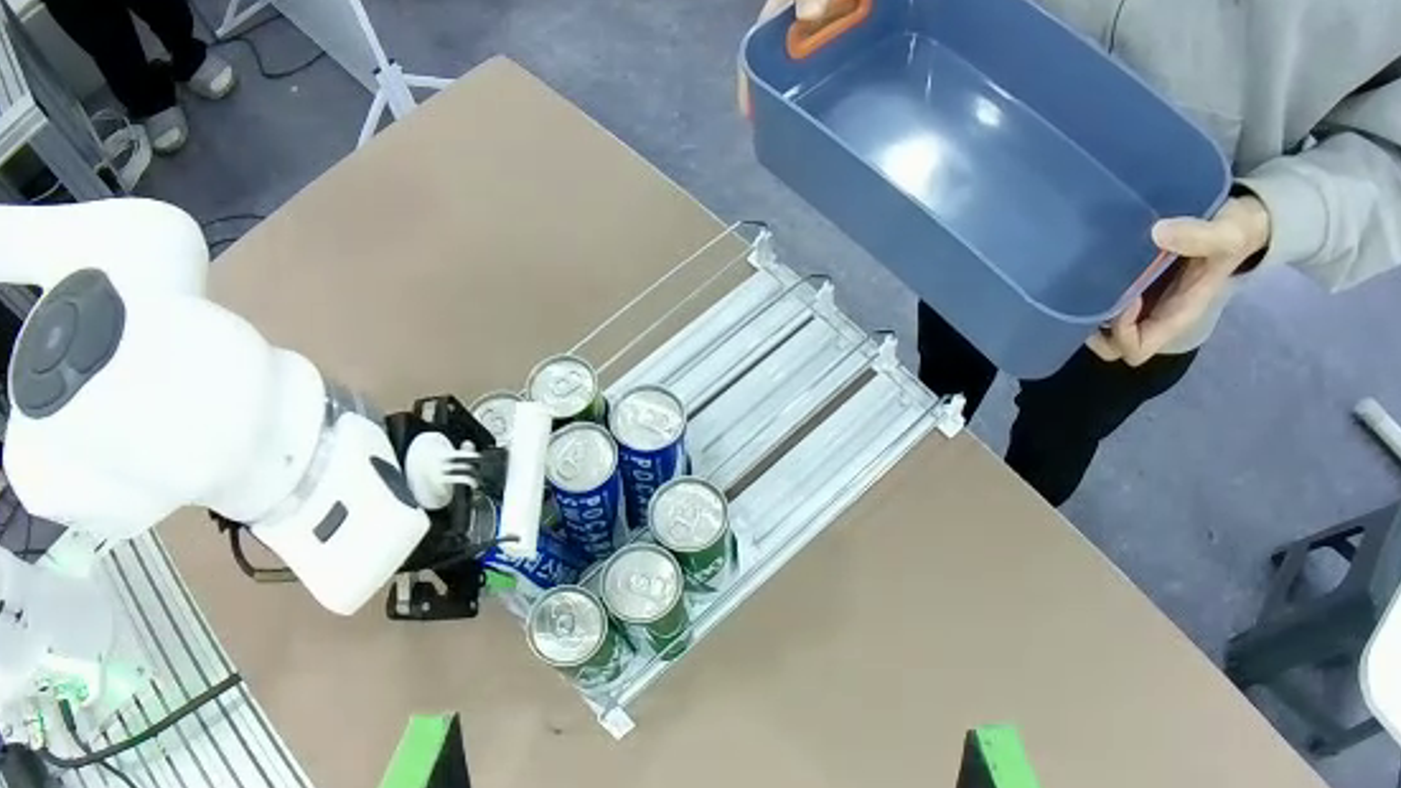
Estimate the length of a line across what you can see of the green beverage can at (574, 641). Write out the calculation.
Physical span ≈ 4.9 cm
Edge pixels: (555, 667), (603, 605)
Apparent span = √((603 − 555)² + (667 − 605)²) = 78 px
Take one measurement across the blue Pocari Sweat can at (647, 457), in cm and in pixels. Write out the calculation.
Physical span ≈ 4.5 cm
Edge pixels: (619, 457), (685, 457)
Apparent span = 685 − 619 = 66 px
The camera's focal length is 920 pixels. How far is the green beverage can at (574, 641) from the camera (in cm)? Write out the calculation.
Distance from the camera = focal length × physical span ÷ apparent span = 920 × 4.9 ÷ 78 = 57.8 cm
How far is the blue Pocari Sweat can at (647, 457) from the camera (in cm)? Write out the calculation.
Distance from the camera = focal length × physical span ÷ apparent span = 920 × 4.5 ÷ 66 = 62.7 cm
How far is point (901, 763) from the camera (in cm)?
64.6
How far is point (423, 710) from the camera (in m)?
0.69
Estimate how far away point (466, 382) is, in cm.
79.2
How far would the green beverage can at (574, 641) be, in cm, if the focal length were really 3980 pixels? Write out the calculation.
Distance from the camera = focal length × physical span ÷ apparent span = 3980 × 4.9 ÷ 78 = 250.0 cm
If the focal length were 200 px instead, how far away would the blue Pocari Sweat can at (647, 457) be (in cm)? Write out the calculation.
Distance from the camera = focal length × physical span ÷ apparent span = 200 × 4.5 ÷ 66 = 13.6 cm
